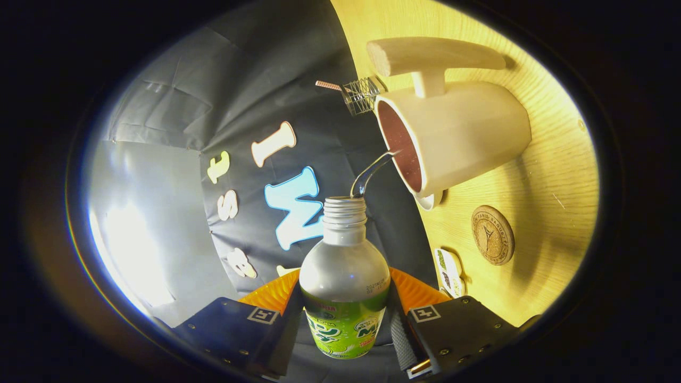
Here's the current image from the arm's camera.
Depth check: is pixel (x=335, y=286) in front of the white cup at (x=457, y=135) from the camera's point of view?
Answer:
no
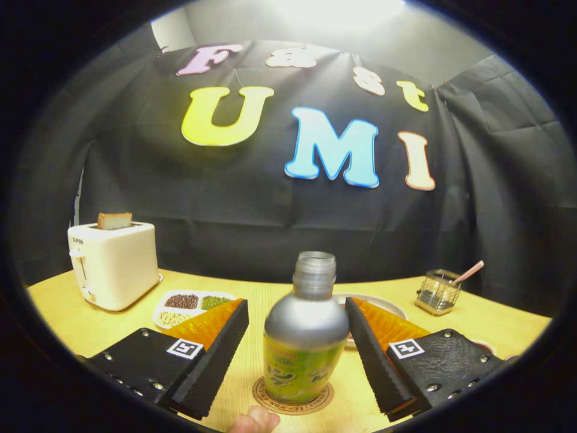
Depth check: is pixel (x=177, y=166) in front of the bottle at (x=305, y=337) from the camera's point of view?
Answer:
no
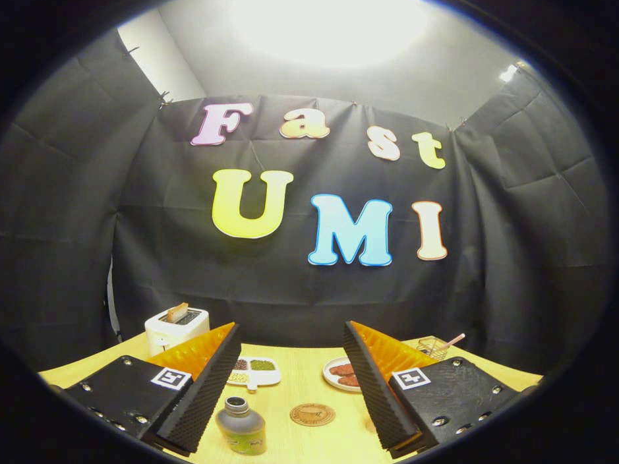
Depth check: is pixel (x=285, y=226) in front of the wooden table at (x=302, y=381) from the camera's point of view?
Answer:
no
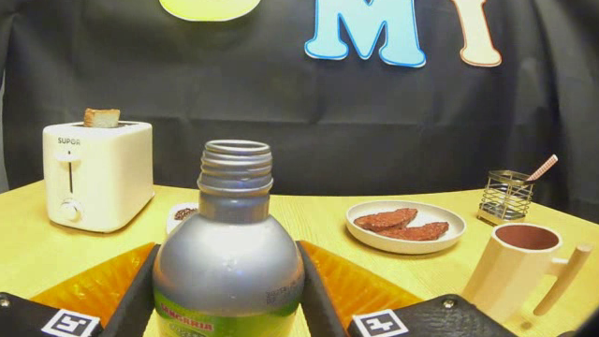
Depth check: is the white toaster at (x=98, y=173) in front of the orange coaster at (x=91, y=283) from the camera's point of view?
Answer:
no
